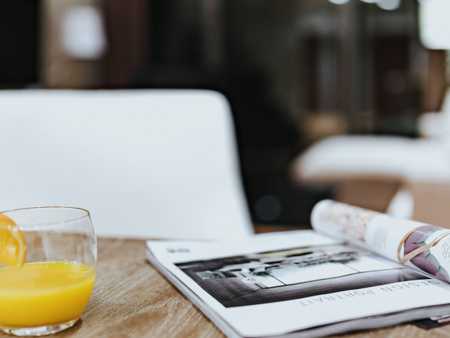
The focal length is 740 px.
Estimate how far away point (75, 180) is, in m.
1.096
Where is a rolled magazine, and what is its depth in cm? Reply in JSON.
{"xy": [341, 277], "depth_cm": 60.4}
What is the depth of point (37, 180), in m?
1.096
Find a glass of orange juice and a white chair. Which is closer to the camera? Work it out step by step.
Glass of orange juice: pixel (42, 273), depth ≈ 54.0 cm
White chair: pixel (115, 160), depth ≈ 109.8 cm
Comparison: 54.0 < 109.8
Closer to the camera: glass of orange juice
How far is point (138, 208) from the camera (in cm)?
109.5
